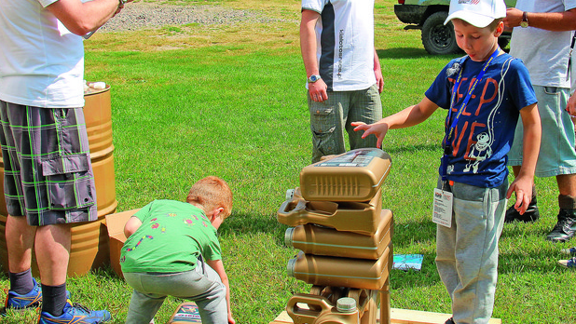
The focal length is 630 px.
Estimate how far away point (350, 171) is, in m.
2.383
